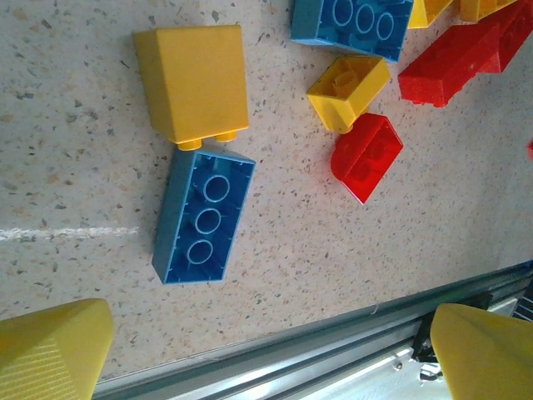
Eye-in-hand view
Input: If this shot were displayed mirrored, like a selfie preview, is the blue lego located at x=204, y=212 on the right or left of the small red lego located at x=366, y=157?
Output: right
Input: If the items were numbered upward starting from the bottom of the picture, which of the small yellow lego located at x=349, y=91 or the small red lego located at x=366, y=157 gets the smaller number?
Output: the small red lego
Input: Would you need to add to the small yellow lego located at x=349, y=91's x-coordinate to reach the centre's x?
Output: no
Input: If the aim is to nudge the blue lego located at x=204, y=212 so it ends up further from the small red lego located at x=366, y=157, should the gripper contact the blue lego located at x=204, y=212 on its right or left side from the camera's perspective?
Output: right
